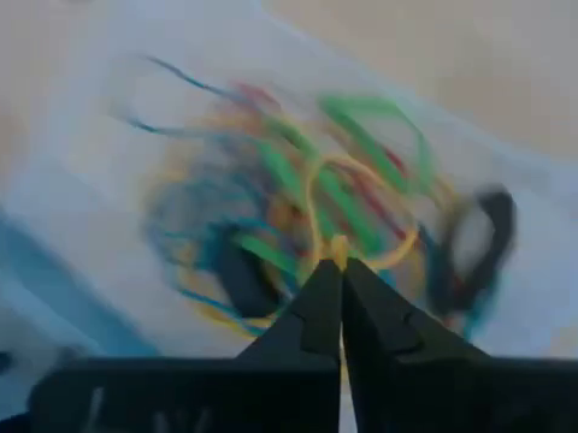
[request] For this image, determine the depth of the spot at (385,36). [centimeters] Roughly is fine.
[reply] 20 cm
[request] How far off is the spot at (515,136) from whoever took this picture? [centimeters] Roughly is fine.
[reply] 19 cm
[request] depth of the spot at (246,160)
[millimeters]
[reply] 211 mm
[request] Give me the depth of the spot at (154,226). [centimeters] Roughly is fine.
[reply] 22 cm
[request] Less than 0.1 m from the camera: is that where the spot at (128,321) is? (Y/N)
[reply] N
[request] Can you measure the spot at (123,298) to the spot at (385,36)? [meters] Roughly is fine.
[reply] 0.20 m
